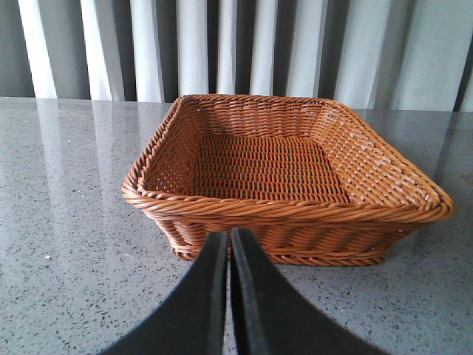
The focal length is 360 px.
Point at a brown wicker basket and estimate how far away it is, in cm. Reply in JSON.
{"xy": [289, 210], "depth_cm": 24.5}
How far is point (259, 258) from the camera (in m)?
0.090
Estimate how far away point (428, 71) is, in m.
0.739
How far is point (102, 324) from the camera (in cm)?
23.7
